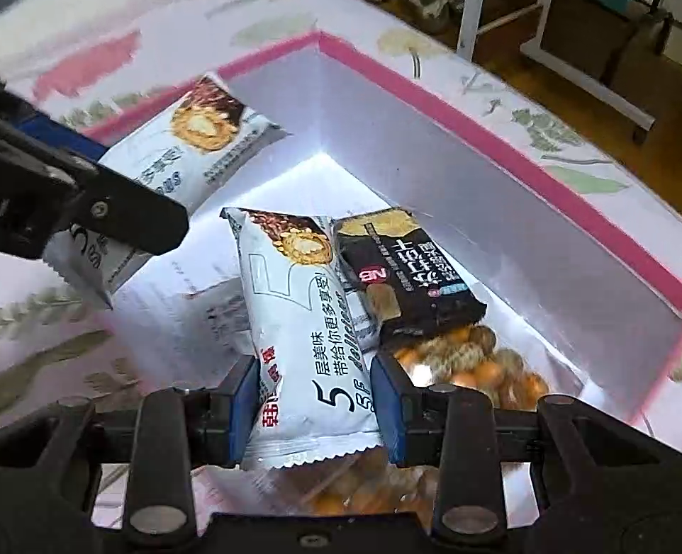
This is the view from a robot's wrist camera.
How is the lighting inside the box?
The inside of the box is brightly lit, with glare on part of its white bottom.
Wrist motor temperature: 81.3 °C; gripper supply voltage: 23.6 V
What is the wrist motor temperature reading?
81.3 °C
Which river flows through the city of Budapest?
The Danube
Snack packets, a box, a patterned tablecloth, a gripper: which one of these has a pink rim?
Box
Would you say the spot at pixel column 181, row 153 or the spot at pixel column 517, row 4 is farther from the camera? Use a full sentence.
Between the spot at pixel column 181, row 153 and the spot at pixel column 517, row 4, the object deeper in the scene is the spot at pixel column 517, row 4.
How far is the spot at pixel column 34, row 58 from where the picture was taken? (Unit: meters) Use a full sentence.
Along the camera's viewing axis, the spot at pixel column 34, row 58 is 0.52m out.
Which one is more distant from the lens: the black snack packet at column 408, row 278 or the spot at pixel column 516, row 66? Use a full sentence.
Comparing the spot at pixel column 516, row 66 and the black snack packet at column 408, row 278, the more distant object is the spot at pixel column 516, row 66.
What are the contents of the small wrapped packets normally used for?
Eating
